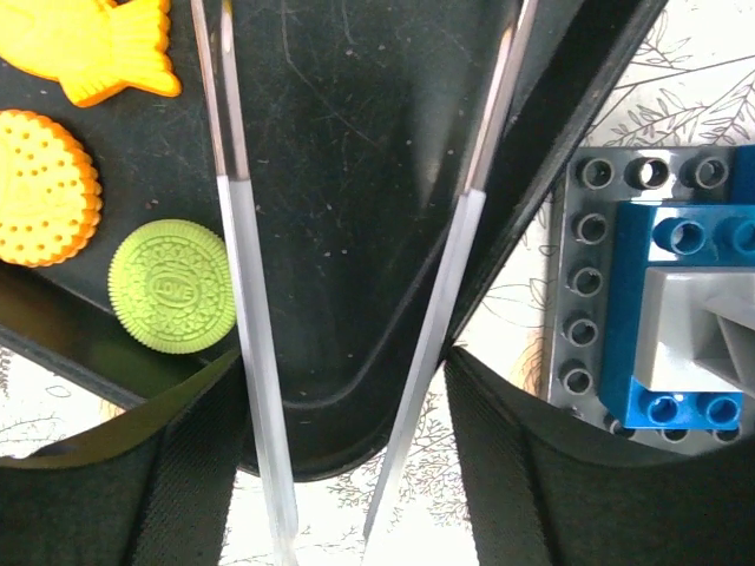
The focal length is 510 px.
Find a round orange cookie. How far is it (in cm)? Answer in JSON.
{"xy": [23, 193], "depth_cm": 15.6}
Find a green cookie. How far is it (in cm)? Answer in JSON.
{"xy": [169, 271], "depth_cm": 16.3}
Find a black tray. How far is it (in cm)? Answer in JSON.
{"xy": [363, 71], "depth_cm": 15.5}
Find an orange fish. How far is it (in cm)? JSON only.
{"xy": [89, 44], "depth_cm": 14.3}
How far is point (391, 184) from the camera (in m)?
0.16
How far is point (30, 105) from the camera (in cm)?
16.2
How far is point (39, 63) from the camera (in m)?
0.14
